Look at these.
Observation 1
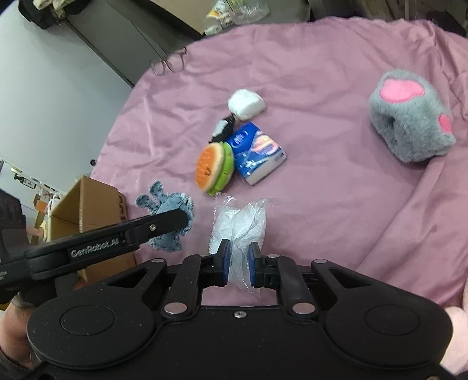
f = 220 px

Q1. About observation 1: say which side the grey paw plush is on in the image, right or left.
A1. right

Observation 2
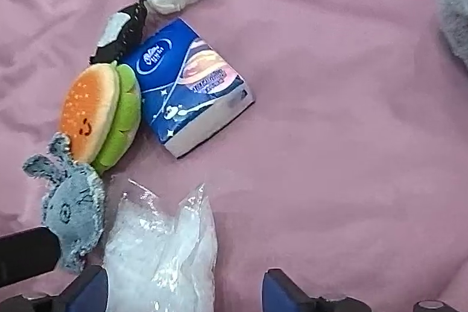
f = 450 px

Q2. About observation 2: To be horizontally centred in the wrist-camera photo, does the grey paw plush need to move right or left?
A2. right

